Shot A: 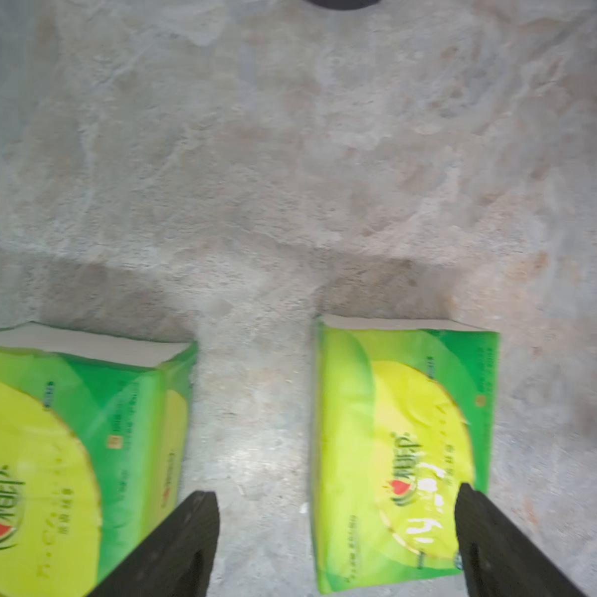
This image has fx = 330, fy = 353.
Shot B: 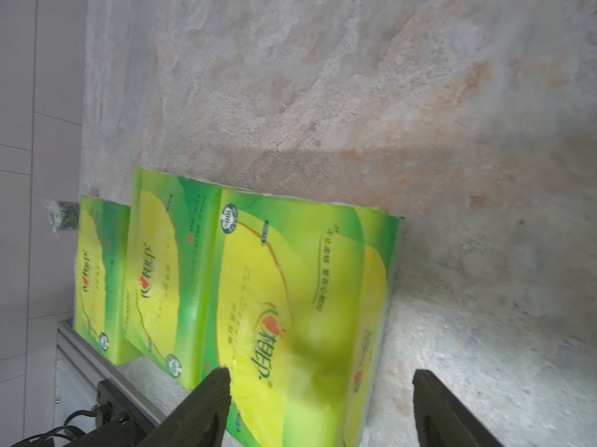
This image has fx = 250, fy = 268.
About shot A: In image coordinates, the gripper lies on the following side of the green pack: left.
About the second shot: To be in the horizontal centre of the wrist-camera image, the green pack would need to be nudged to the right.
